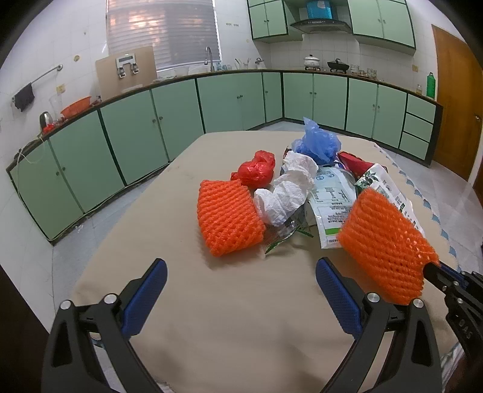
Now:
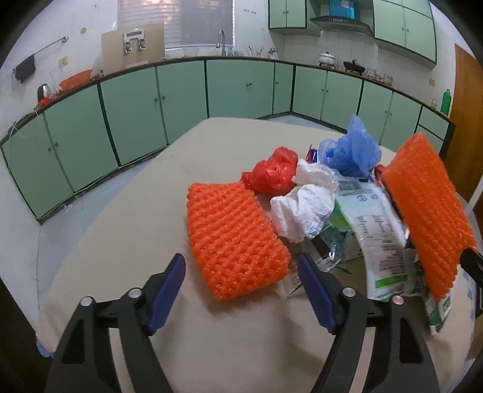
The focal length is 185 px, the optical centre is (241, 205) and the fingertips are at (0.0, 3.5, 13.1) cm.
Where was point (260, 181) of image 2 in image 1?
[243, 176]
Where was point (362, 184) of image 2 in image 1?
[324, 168]
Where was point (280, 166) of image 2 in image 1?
[258, 164]
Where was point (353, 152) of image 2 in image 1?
[308, 145]
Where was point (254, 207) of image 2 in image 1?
[244, 195]
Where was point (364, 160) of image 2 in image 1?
[319, 150]
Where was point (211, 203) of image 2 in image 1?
[214, 193]
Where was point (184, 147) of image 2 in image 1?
[187, 160]
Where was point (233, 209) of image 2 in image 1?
[229, 197]
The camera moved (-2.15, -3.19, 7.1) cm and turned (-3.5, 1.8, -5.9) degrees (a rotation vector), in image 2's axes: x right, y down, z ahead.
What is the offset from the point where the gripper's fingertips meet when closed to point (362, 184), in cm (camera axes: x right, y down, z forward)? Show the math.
Same point in image 1: (324, 168)
Lens distortion: too large to triangulate
Depth ≈ 17.2 cm
Right of the camera ≈ 13.5 cm
Down from the camera ≈ -2.3 cm
From the fingertips = (right, down, depth) - fingertips = (13.5, -2.3, 17.2) - (0.0, 3.5, 13.1) = (13.5, -5.8, 4.1) cm
Between the fingers? no
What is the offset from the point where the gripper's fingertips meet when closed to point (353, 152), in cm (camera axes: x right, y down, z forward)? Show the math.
Same point in image 1: (308, 145)
Lens distortion: too large to triangulate
Depth ≈ 16.1 cm
Right of the camera ≈ 11.7 cm
Down from the camera ≈ -5.6 cm
From the fingertips = (right, down, depth) - fingertips = (11.7, -5.6, 16.1) - (0.0, 3.5, 13.1) = (11.7, -9.1, 3.0) cm
Between the fingers? no
